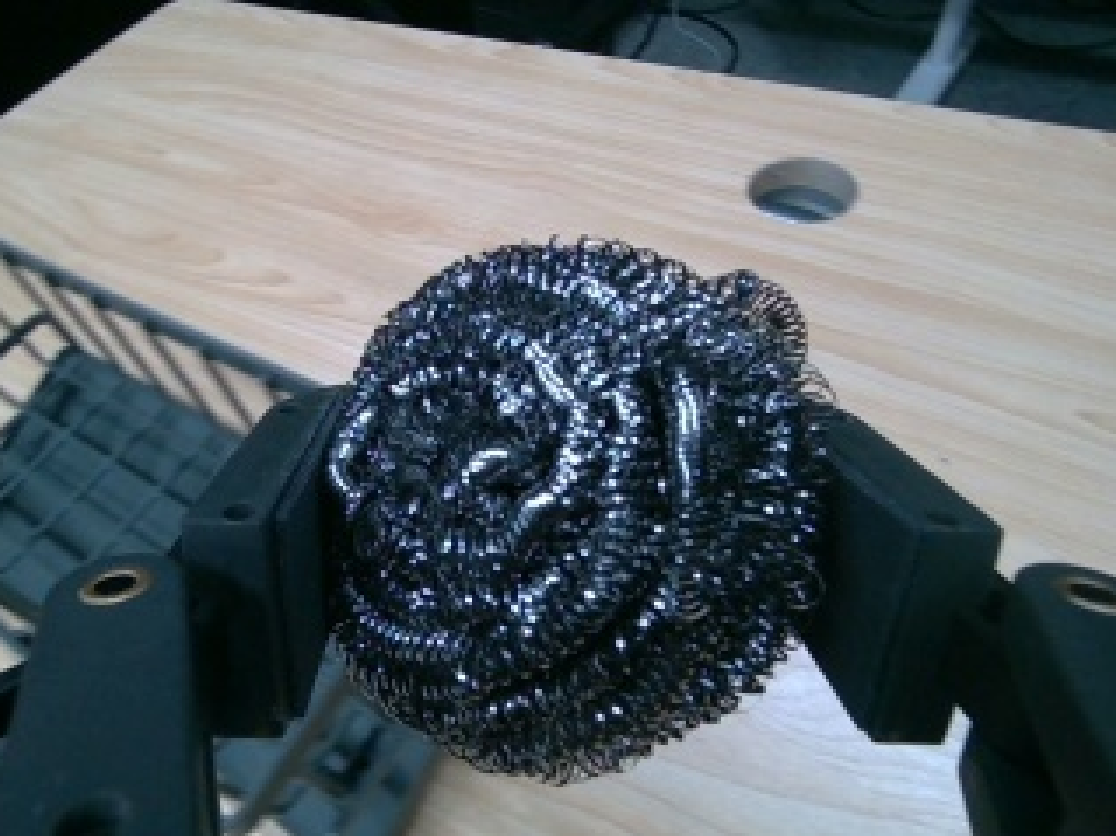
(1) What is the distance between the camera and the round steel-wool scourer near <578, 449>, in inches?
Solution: 3.1 in
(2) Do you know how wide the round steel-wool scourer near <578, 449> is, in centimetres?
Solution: 5.2 cm
